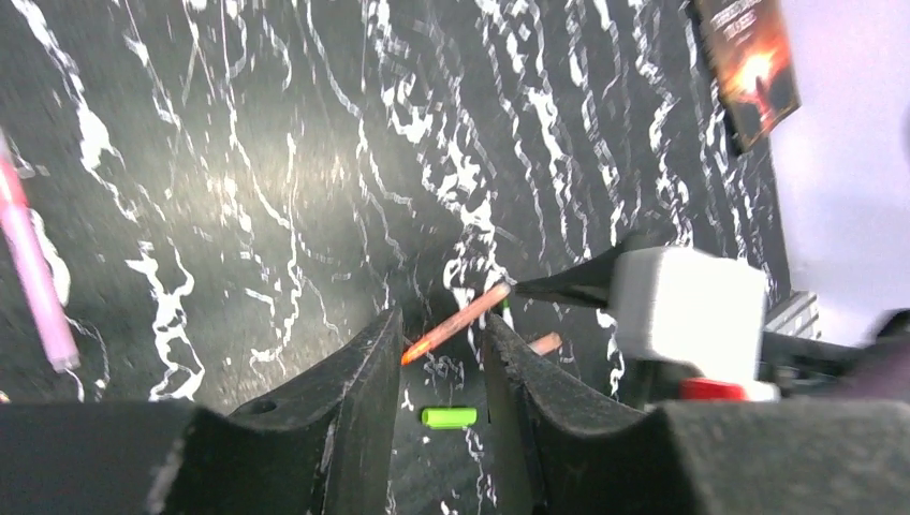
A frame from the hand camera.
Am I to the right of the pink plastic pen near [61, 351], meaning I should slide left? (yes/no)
Yes.
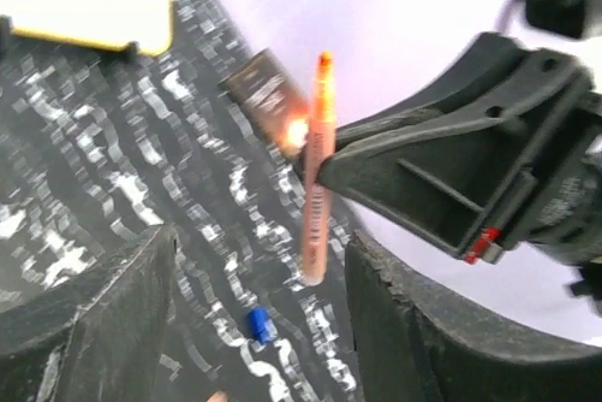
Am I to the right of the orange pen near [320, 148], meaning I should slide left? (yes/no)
No.
